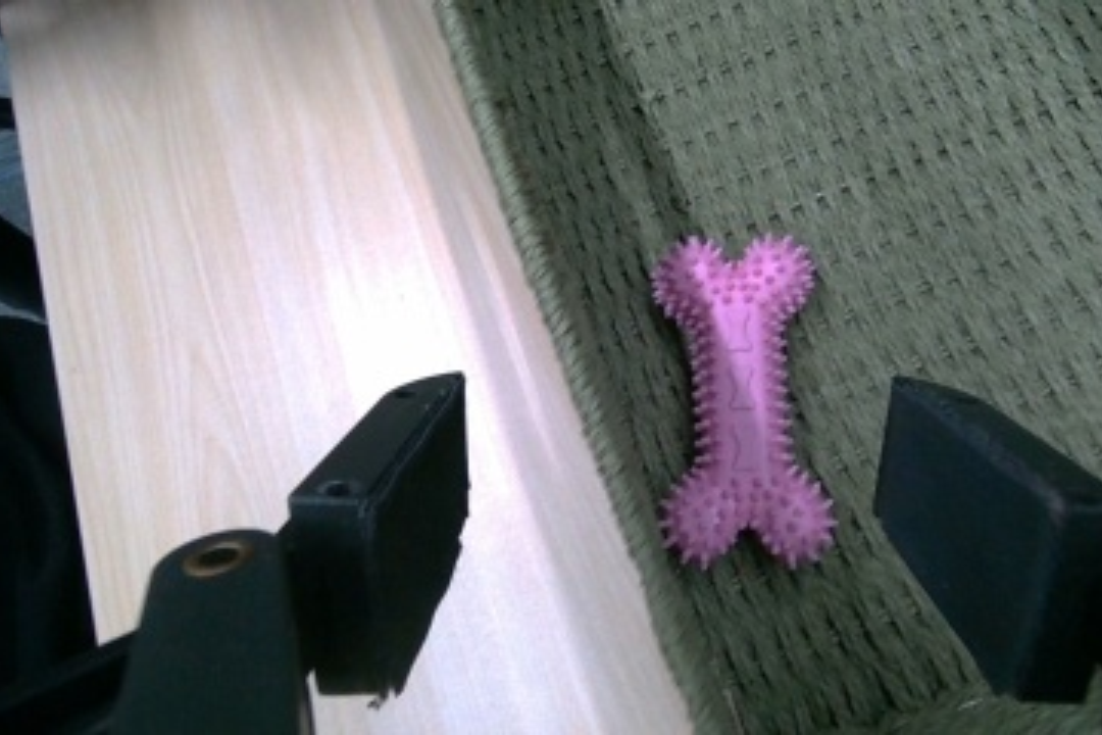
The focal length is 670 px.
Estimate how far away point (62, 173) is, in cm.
34.1
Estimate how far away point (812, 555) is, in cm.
22.0
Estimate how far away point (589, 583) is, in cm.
25.5
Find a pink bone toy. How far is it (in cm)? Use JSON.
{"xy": [742, 402], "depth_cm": 22.8}
